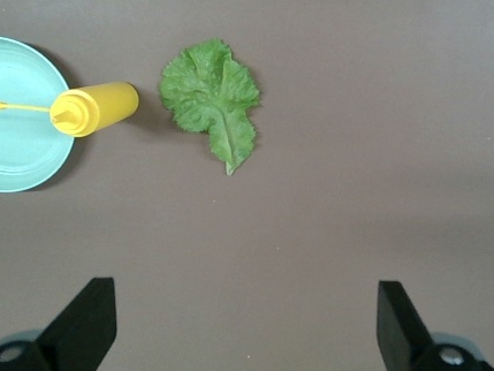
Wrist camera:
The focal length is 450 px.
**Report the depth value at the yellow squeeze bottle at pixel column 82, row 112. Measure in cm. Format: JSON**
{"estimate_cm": 43}

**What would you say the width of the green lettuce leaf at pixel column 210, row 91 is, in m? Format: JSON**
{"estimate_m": 0.14}

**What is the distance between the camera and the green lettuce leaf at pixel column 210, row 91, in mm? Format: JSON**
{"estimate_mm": 560}

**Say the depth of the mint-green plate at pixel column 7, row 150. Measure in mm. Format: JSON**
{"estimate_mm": 583}

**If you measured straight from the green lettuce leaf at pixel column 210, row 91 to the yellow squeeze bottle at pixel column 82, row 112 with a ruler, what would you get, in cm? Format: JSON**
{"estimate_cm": 17}

